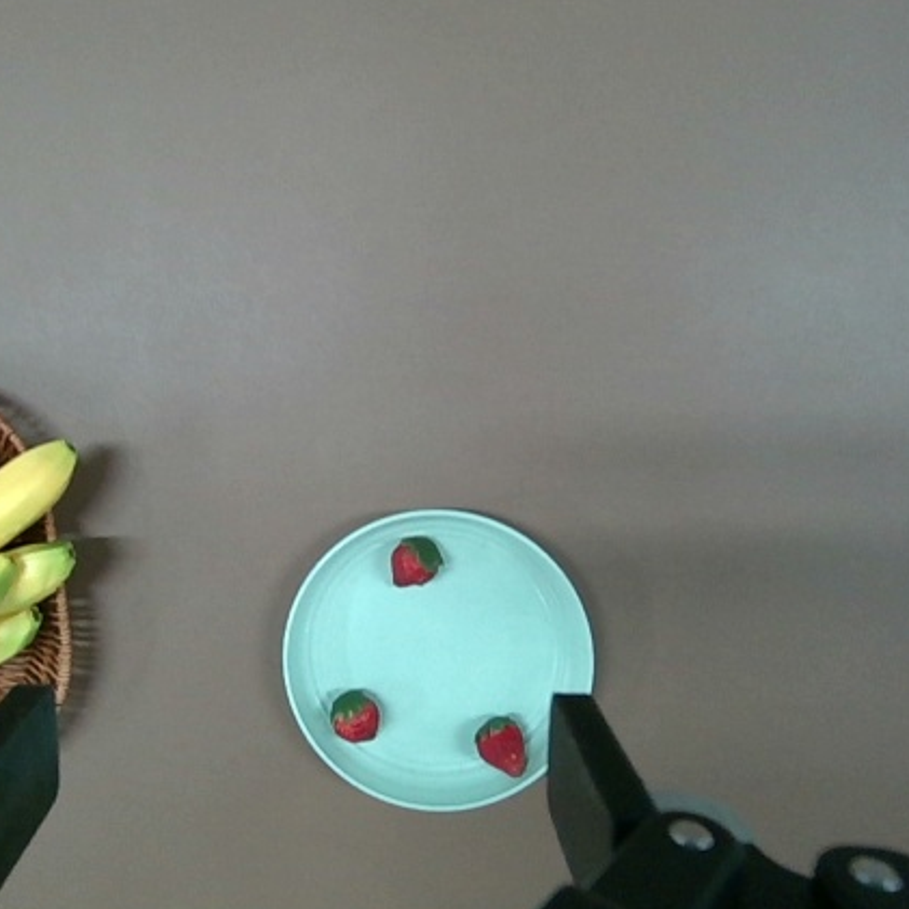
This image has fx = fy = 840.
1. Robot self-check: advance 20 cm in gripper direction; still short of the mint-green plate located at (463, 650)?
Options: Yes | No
Yes
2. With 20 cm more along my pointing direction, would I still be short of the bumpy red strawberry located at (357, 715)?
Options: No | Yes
Yes
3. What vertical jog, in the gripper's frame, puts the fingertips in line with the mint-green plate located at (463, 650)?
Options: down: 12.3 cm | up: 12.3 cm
down: 12.3 cm
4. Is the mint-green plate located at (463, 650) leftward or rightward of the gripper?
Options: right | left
right
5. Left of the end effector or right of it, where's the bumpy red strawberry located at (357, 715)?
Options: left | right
right
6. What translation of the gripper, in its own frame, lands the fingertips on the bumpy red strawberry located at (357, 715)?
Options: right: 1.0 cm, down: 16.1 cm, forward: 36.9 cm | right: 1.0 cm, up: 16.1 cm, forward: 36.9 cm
right: 1.0 cm, down: 16.1 cm, forward: 36.9 cm
